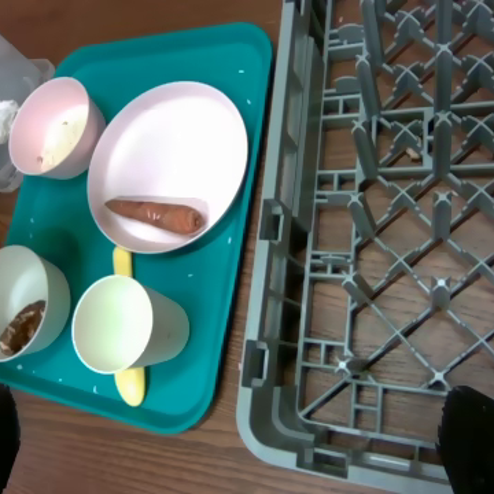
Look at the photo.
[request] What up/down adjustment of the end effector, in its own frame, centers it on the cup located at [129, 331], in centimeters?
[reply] down: 14.3 centimeters
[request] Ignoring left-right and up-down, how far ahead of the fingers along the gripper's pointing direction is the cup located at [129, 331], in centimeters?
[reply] around 22.8 centimeters
